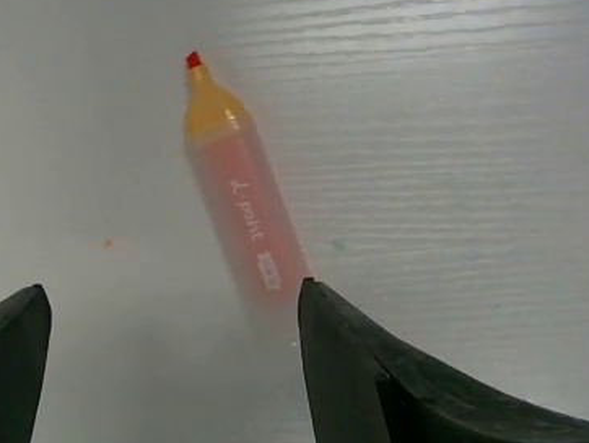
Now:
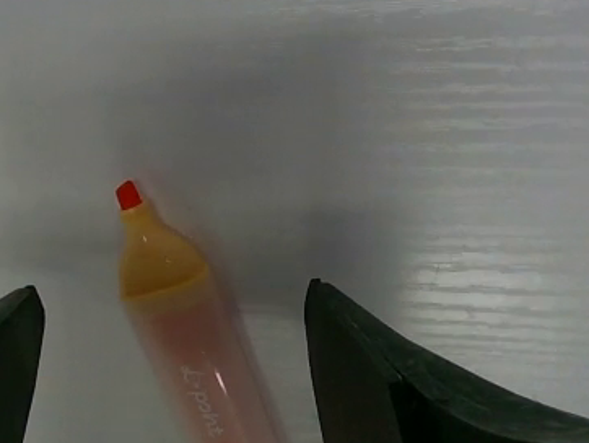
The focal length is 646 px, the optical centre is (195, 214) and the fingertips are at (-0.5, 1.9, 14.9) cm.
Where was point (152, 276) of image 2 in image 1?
[208, 117]
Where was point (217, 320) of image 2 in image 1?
[257, 153]
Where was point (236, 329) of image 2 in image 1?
[271, 165]
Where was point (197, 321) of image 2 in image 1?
[243, 151]
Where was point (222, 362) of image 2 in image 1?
[262, 183]
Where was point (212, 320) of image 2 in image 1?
[253, 152]
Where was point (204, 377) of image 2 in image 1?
[249, 190]
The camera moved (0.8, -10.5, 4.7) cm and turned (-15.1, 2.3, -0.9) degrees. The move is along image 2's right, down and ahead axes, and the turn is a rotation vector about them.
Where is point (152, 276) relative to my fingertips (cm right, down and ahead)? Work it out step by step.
Same point in image 1: (208, 117)
Lens distortion: small
Without the rotation = (208, 117) rotated by (15.1, -2.3, 0.9) degrees = (185, -69)
Shift in y = -69 - 276 = -345 px
Pixels from centre = -69 - 214 = -283 px
Depth = (focal length * move down - pixels from centre * move ahead) / shift = (646 * (-10.5) - (-283) * 4.7) / (-345) = (-6783 - (-1330.1)) / (-345) = -5452.9 / (-345) = 15.8 cm
Right of the camera = (x - centre x) * depth / focal length = (152 - 195) * 15.8 / 646 = -1.1 cm
Down from the camera = (y - centre y) * depth / focal length = (276 - 214) * 15.8 / 646 = 1.5 cm
Offset = (right, down, depth) - fingertips = (-1.1, 1.5, 15.8) - (-0.5, 1.9, 14.9) = (-0.6, -0.4, 0.9) cm
Between the fingers? maybe
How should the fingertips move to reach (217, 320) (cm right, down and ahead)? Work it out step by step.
Same point in image 1: (257, 153)
Lens distortion: small
Without the rotation = (257, 153) rotated by (15.1, -2.3, 0.9) degrees = (236, -26)
Shift in y = -26 - 320 = -346 px
Pixels from centre = -26 - 214 = -240 px
Depth = (focal length * move down - pixels from centre * move ahead) / shift = (646 * (-10.5) - (-240) * 4.7) / (-346) = (-6783 - (-1128)) / (-346) = -5655 / (-346) = 16.3 cm
Right of the camera = (x - centre x) * depth / focal length = (217 - 195) * 16.3 / 646 = 0.6 cm
Down from the camera = (y - centre y) * depth / focal length = (320 - 214) * 16.3 / 646 = 2.7 cm
Offset = (right, down, depth) - fingertips = (0.6, 2.7, 16.3) - (-0.5, 1.9, 14.9) = (1.1, 0.8, 1.4) cm
Between the fingers? maybe
